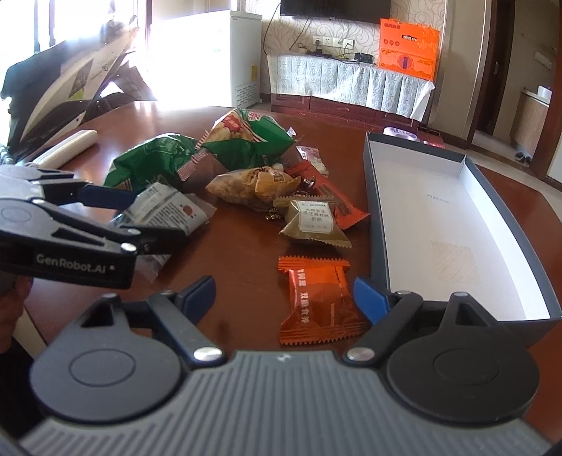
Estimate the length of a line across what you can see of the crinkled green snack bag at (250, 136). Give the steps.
Physical size ≈ 8.1 cm
Edges: (224, 165), (269, 116)
Apparent size = √((269 − 224)² + (165 − 116)²) = 67 px
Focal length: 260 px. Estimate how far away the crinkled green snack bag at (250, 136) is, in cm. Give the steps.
Distance = focal length × physical size ÷ apparent size = 260 × 8.1 ÷ 67 = 31.4 cm
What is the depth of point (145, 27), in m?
1.683
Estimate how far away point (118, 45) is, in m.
0.864
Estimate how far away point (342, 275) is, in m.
0.172
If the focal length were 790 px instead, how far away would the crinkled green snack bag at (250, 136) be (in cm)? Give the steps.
Distance = focal length × physical size ÷ apparent size = 790 × 8.1 ÷ 67 = 95.5 cm
